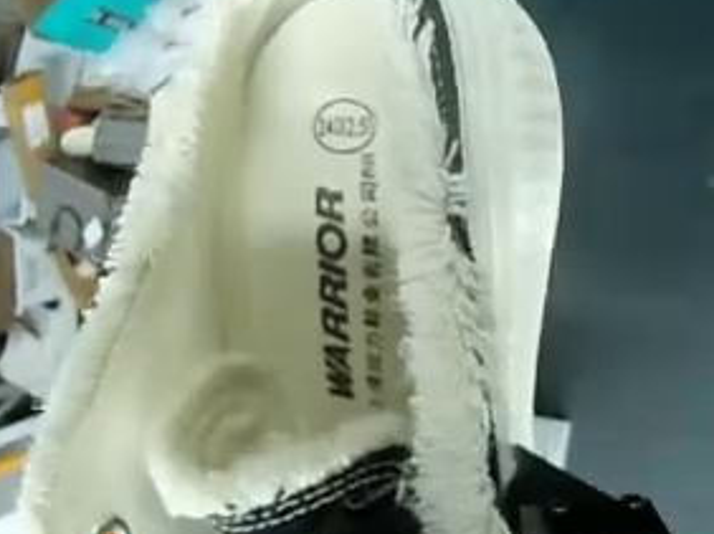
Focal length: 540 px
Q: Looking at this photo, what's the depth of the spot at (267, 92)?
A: 4.7 inches
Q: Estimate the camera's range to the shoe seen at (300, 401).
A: 4.7 inches
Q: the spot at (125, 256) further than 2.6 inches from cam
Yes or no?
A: yes
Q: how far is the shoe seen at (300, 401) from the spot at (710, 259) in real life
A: 12.7 inches
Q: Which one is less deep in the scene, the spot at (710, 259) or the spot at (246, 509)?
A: the spot at (246, 509)
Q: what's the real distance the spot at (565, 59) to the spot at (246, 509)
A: 14.6 inches
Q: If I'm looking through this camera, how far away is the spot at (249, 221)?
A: 4.8 inches
